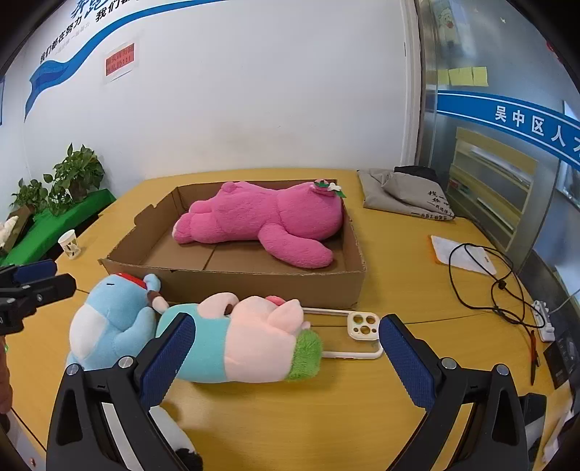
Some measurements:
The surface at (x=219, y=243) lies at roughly 0.46 metres from the camera.
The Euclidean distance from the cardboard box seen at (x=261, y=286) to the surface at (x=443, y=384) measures 0.25 metres.
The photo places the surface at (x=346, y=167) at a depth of 0.86 metres.
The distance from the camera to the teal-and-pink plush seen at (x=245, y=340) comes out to 0.20 metres.
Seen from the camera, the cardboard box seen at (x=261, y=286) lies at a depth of 0.29 metres.
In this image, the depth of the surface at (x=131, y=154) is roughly 0.85 metres.
